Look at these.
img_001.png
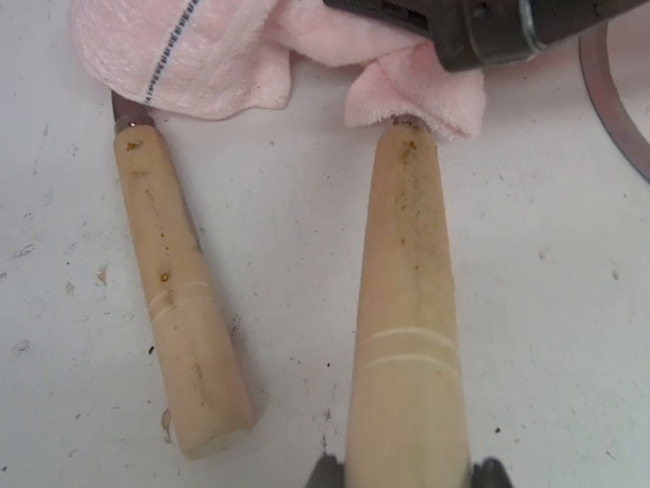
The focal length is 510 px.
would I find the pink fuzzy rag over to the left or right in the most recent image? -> left
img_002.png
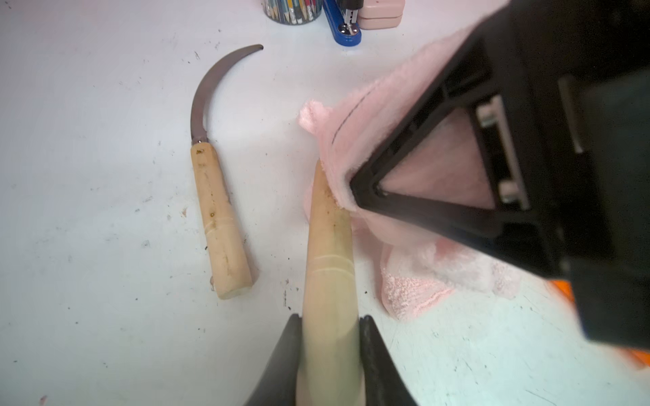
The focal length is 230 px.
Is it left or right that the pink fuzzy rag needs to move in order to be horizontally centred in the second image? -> left
